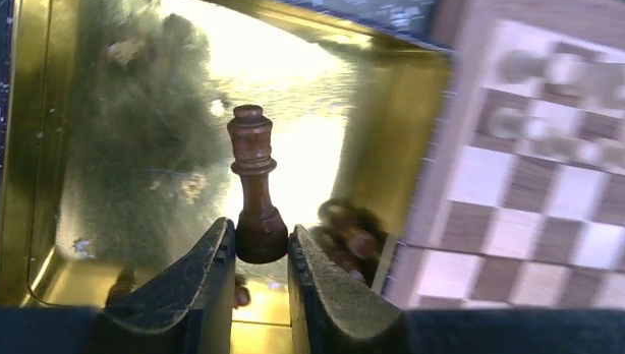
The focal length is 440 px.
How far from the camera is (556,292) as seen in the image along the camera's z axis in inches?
10.95

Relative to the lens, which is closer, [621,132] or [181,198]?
[181,198]

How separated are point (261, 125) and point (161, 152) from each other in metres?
0.103

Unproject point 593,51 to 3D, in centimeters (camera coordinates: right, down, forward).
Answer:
(14.2, -6.4, 23.8)

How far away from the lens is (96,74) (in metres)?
0.193

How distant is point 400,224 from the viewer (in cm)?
21.2

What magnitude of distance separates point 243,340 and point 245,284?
0.099ft

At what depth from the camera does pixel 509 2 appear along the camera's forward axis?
218mm

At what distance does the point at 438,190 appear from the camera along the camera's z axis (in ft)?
0.773

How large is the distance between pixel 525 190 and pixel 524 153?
2.2 cm

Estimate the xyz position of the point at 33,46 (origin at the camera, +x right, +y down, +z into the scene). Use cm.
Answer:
(-10.9, -5.1, 16.1)

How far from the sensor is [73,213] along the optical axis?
0.207m

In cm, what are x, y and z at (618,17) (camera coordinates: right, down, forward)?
(15.3, -8.0, 23.7)

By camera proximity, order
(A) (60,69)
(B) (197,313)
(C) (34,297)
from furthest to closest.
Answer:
(C) (34,297) > (A) (60,69) > (B) (197,313)

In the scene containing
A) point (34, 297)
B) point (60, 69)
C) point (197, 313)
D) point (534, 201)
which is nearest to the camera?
point (197, 313)

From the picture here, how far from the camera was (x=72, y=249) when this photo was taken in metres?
0.212

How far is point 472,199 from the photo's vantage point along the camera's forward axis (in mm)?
243

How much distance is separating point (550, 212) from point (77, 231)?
0.255m

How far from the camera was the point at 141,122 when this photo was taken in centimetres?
20.5

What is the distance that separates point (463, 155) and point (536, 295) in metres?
0.107

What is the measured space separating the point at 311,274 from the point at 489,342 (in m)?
0.064

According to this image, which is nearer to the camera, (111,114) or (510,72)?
(111,114)

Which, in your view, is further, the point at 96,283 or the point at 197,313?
the point at 96,283
